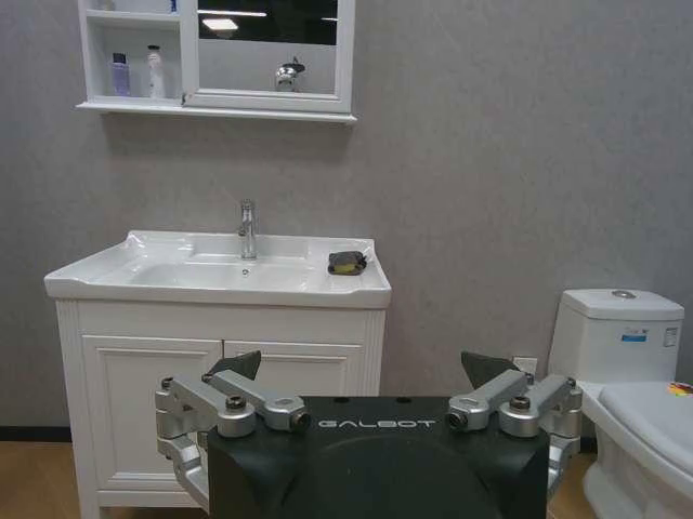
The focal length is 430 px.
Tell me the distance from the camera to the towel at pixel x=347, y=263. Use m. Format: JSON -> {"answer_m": 1.24}
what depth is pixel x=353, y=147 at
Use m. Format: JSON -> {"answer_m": 1.36}
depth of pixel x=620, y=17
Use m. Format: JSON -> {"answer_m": 1.29}
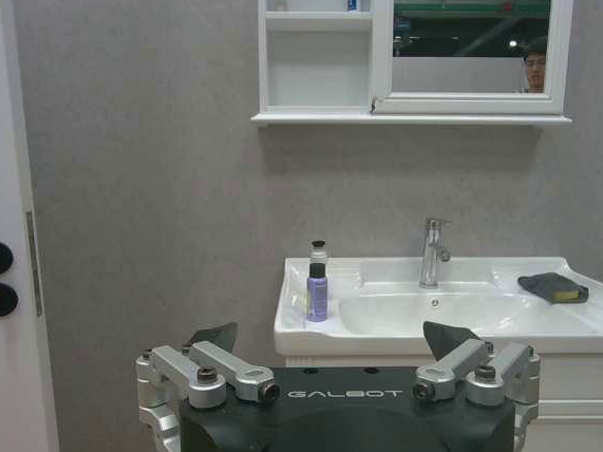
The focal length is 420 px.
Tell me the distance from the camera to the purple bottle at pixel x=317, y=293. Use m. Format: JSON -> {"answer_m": 0.87}
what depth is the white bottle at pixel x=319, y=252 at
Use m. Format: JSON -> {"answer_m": 1.00}
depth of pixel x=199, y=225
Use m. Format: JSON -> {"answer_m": 1.18}
